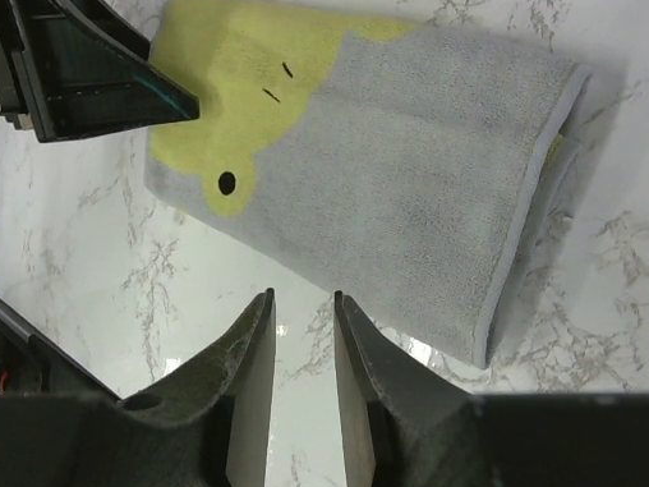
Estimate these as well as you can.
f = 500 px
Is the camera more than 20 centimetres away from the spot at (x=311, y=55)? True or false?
True.
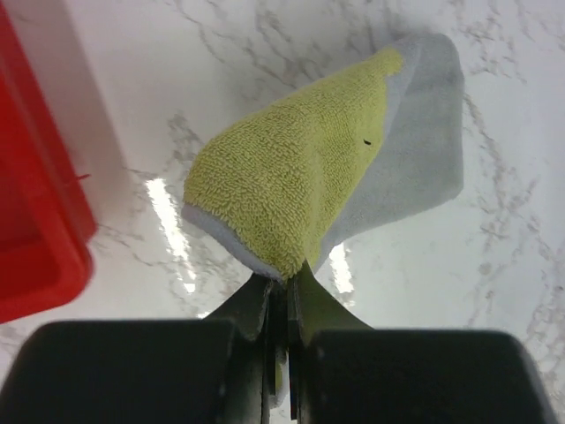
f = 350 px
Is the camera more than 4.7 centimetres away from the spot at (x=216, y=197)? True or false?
True.
